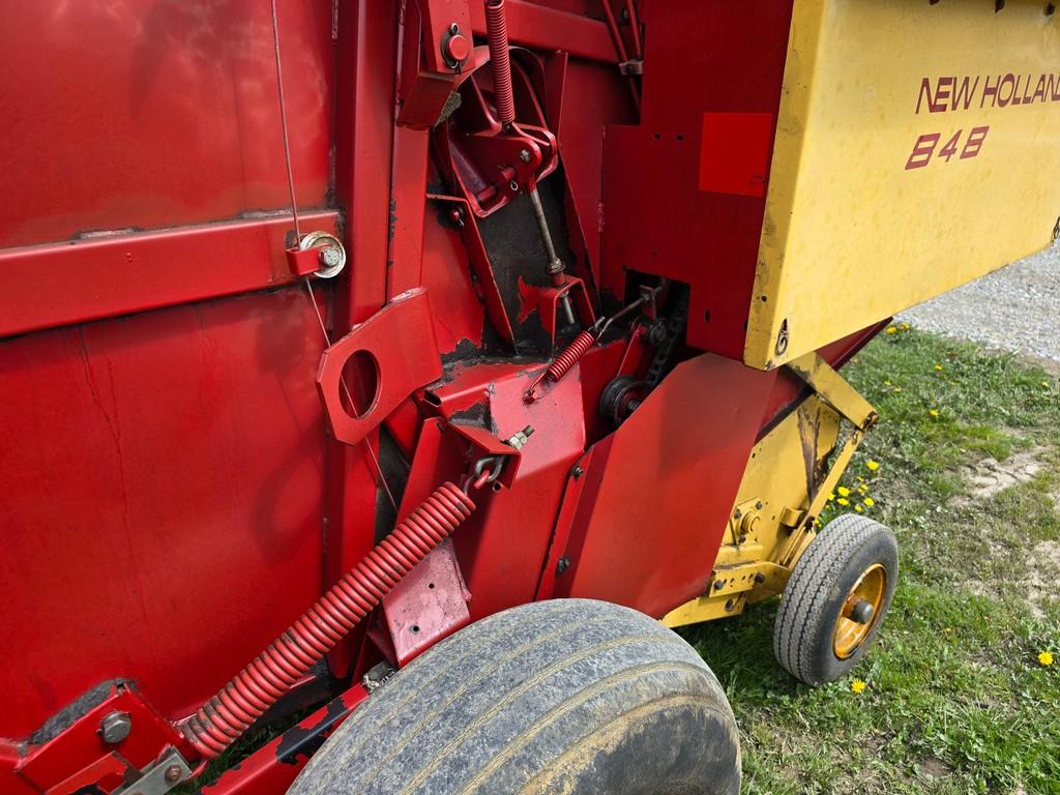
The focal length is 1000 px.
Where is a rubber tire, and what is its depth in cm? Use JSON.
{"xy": [828, 596], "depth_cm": 237.2}
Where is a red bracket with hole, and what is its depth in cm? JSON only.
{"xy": [379, 365], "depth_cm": 159.8}
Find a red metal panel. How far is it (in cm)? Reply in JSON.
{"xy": [666, 488], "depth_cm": 201.2}
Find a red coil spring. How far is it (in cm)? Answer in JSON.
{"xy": [325, 622], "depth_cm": 156.9}
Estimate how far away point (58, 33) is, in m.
1.285
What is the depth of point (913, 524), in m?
3.287
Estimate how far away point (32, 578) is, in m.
1.414
